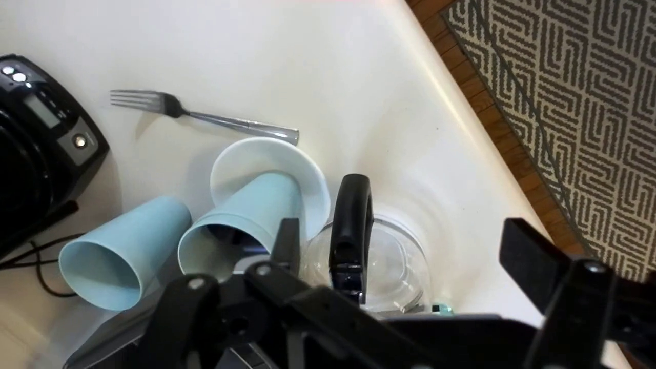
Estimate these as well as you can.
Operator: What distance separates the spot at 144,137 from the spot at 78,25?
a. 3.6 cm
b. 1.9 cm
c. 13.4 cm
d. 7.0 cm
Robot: c
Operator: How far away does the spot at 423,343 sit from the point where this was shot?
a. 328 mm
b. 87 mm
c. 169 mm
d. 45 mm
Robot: b
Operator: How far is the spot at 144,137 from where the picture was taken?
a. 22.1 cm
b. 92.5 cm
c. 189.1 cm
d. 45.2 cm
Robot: d
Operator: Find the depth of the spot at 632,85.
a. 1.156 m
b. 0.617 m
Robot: a
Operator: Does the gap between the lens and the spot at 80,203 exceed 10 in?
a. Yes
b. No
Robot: a
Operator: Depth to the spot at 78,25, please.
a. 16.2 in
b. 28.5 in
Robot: a
